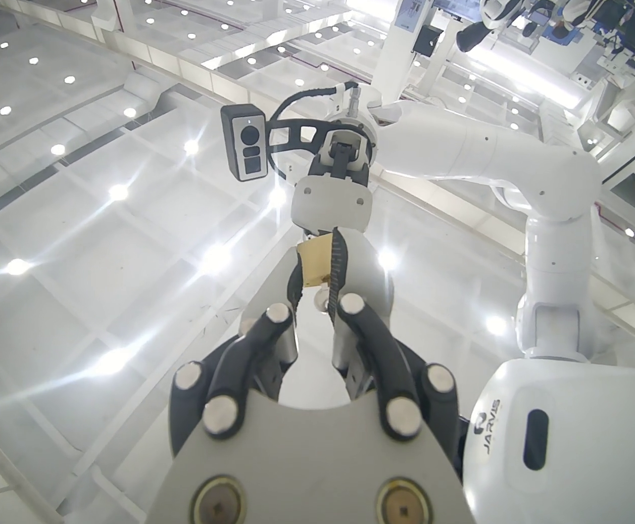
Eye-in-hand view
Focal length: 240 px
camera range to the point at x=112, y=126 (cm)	395.2
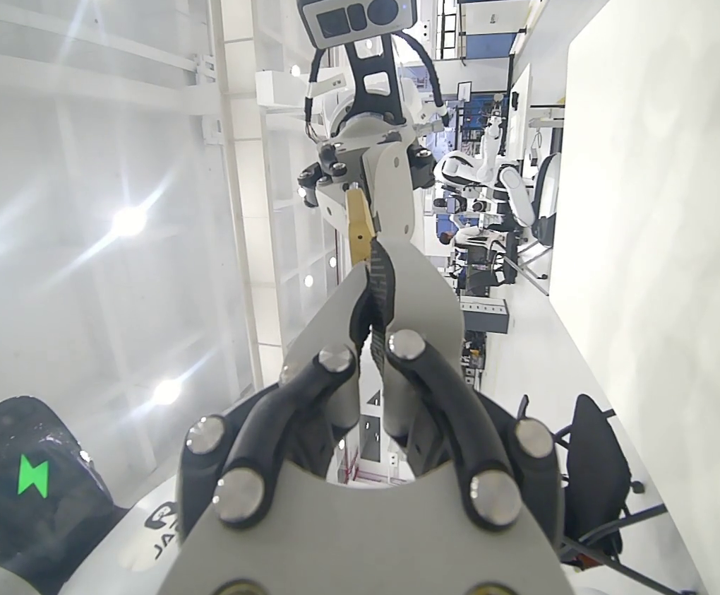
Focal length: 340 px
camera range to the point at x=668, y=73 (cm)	32.3
